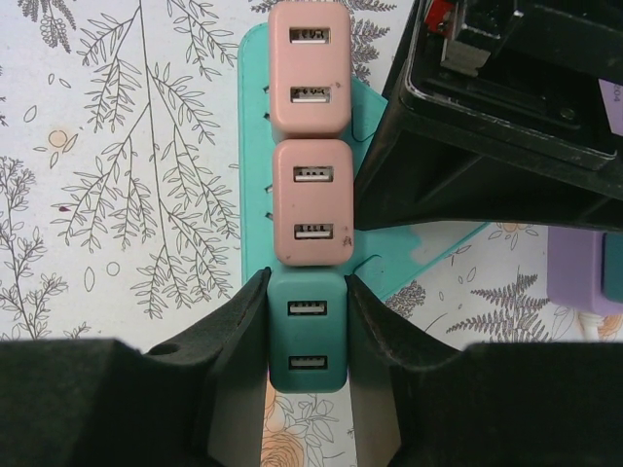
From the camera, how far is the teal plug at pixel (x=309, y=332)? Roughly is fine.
119 millimetres.
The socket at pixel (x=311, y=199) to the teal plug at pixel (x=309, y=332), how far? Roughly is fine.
Roughly 41 millimetres in a straight line.
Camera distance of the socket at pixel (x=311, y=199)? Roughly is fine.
Looks like 117 millimetres.
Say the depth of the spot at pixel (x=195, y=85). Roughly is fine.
It's 182 millimetres away.
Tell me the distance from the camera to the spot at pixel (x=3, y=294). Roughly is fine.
It's 168 millimetres away.
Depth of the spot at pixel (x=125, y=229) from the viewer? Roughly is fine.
I'd estimate 179 millimetres.
